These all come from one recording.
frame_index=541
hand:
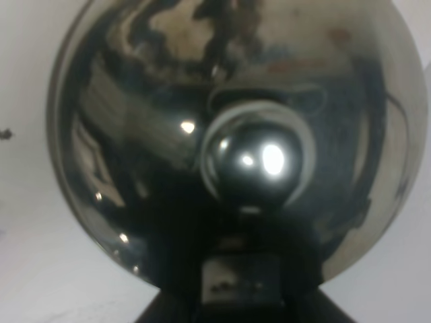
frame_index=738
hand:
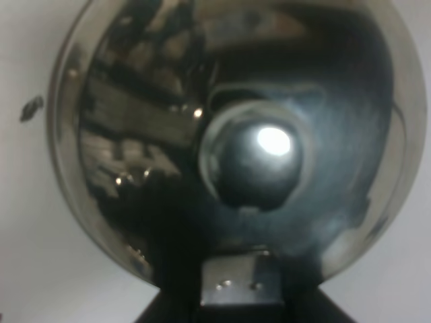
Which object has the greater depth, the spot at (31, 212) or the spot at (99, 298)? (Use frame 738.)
spot at (99, 298)
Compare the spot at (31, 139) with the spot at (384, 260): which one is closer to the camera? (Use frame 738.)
spot at (31, 139)
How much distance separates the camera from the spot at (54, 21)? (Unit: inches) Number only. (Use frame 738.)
6.2
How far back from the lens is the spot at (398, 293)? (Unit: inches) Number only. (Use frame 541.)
17.5
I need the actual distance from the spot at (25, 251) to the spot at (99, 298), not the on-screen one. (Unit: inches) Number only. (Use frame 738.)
3.0
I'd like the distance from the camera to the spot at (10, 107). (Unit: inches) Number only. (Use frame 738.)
6.4
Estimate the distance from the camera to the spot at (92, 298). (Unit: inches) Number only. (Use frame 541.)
15.7
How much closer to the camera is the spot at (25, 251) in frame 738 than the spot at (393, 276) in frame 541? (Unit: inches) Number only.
9.6
